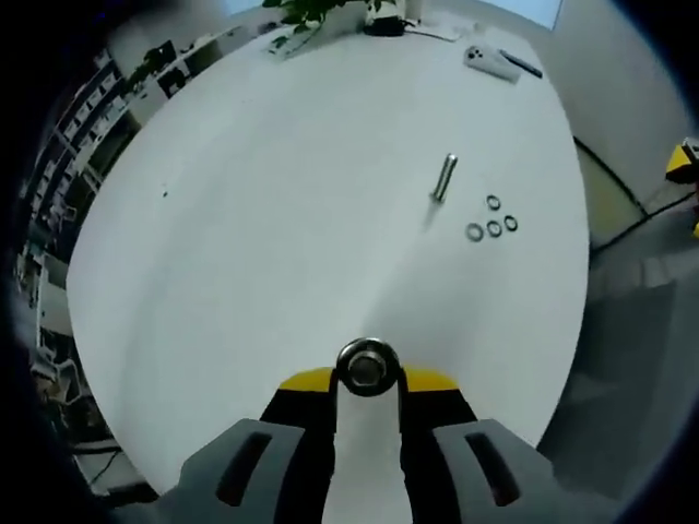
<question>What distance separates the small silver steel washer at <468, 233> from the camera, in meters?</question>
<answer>0.209 meters</answer>
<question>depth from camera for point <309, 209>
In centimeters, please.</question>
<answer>22.5 centimeters</answer>
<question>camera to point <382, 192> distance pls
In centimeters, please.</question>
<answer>22.7 centimeters</answer>
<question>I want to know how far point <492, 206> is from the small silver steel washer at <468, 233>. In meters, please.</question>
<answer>0.049 meters</answer>
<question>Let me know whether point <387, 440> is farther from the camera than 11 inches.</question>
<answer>no</answer>
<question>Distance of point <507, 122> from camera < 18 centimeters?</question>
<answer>no</answer>
